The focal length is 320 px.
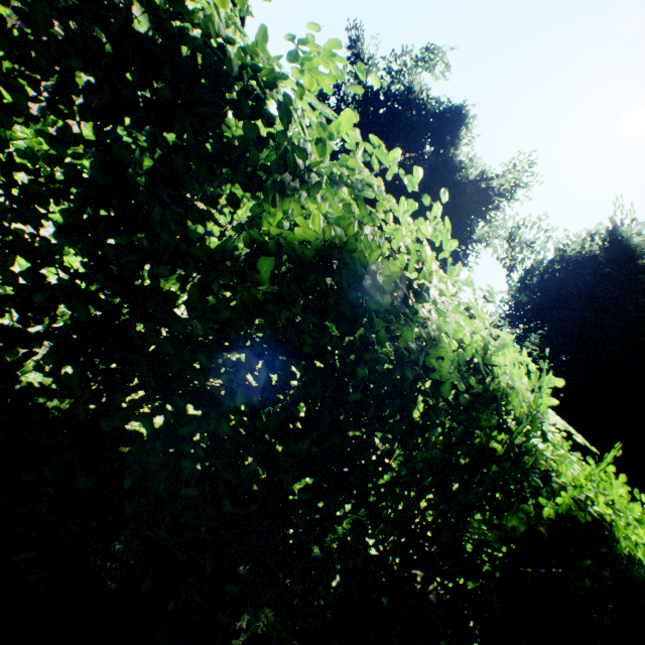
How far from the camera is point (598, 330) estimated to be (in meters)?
18.5

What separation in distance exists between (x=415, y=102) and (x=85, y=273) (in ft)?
118

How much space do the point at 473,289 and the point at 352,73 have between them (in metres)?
43.0

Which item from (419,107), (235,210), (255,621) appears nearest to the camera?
(235,210)

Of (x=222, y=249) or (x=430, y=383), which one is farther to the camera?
(x=430, y=383)

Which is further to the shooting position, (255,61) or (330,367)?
(330,367)

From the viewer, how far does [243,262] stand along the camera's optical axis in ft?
6.43

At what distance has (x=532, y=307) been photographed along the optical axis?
27.8 metres

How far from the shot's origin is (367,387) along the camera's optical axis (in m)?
1.21

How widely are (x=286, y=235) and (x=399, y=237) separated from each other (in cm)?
45

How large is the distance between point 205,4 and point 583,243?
79.6 feet

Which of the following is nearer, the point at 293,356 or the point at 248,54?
the point at 248,54

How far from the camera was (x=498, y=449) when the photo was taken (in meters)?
2.43

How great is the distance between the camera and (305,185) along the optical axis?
1.08 metres

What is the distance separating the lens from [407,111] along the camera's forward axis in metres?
31.9

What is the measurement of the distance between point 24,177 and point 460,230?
99.6 feet

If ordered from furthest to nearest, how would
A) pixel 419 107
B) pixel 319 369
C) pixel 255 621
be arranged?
pixel 419 107 → pixel 255 621 → pixel 319 369

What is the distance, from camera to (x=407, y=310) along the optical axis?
1.32 m

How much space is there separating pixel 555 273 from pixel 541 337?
17.2ft

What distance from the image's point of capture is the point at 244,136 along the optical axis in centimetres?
94

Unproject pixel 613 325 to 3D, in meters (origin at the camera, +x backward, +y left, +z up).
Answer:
(-19.03, -17.16, -0.15)

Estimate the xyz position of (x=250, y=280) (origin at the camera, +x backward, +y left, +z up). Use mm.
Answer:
(-839, 188, 109)

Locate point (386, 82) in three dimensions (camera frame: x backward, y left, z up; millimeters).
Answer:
(-34344, -6815, 25597)
